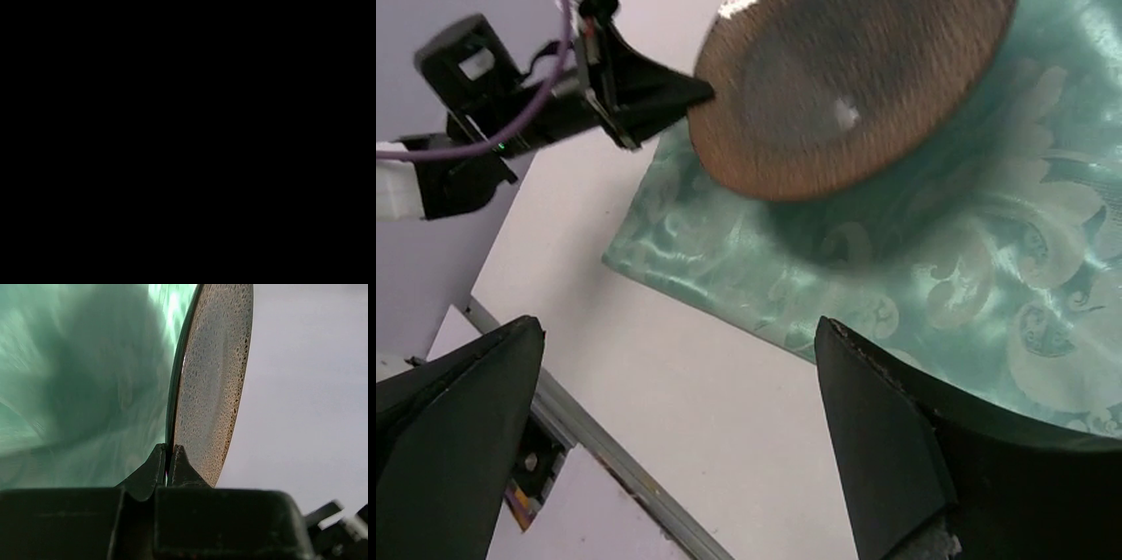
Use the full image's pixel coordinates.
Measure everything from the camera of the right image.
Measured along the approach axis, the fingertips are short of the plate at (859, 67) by 25 centimeters.
